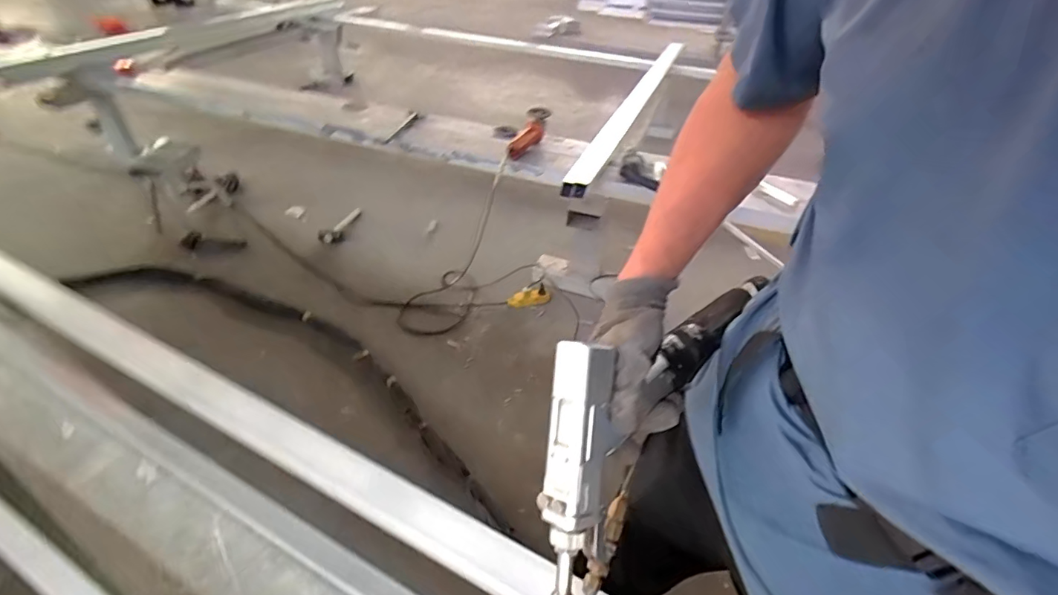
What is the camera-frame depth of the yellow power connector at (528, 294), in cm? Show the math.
Edges: (506, 303), (550, 294)
Physical span parallel to the image plane: about 17.0 cm
Apparent span = sqrt((550 - 506)^2 + (303 - 294)^2) = 45 px
Focal length: about 490 px
Distance = focal length * physical span / apparent span = 490 * 17.0 / 45 = 185.1 cm
